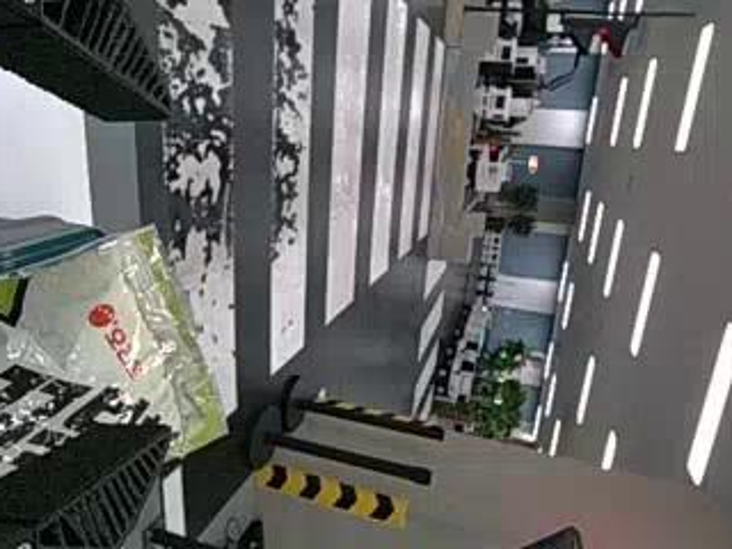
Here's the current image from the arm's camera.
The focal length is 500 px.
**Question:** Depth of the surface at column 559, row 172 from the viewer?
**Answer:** 1288.3 cm.

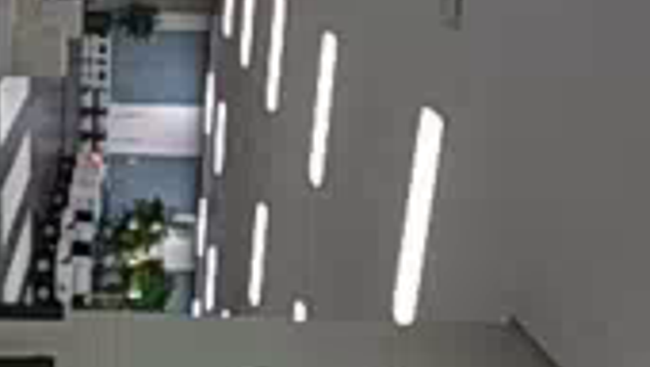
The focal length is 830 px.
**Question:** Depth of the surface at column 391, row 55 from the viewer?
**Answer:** 520.9 cm.

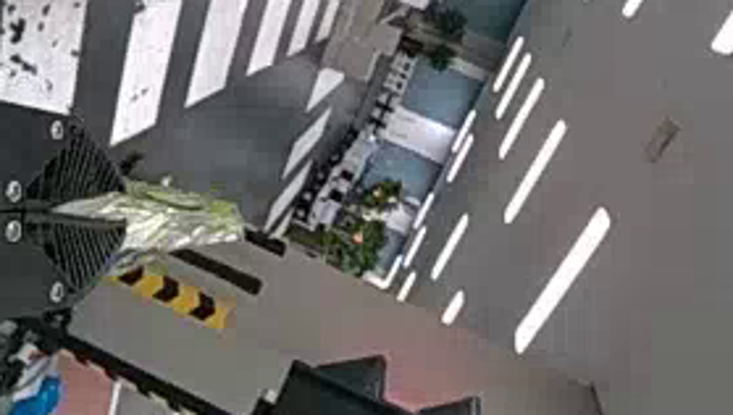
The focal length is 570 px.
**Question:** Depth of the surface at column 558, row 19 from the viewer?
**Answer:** 894.8 cm.

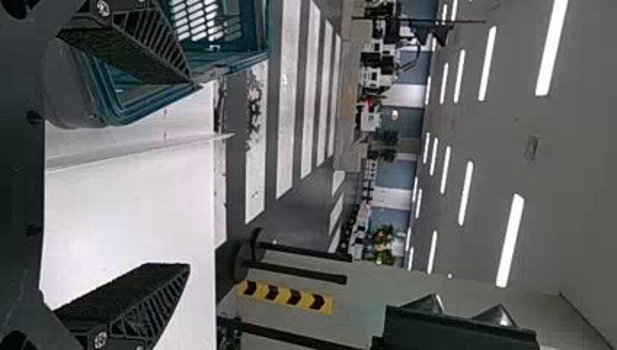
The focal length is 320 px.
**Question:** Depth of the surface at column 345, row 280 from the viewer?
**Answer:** 236.9 cm.

